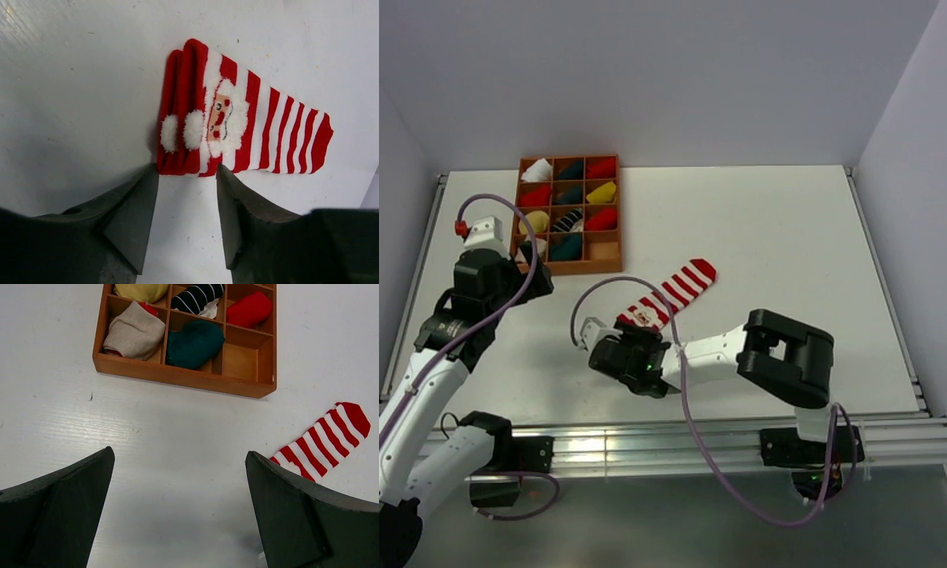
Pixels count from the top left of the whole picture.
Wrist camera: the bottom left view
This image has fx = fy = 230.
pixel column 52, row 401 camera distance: 307 mm
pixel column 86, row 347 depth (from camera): 329 mm
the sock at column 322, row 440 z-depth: 411 mm
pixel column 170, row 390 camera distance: 352 mm
